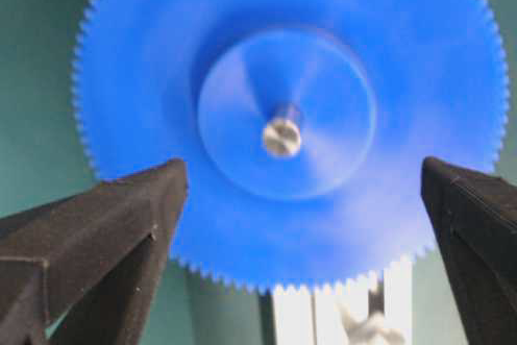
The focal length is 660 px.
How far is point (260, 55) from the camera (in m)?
0.21
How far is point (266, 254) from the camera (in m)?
0.25
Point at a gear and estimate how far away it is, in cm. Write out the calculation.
Position in the image: (295, 45)
Edge pixels: (74, 101), (506, 81)
Apparent size = √((506 - 74)² + (101 - 81)²) = 432 px
Real size ≈ 14.8 cm
Distance = focal length · real size / apparent size = 660 · 14.8 / 432 = 22.6 cm
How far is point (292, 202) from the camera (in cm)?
24.2
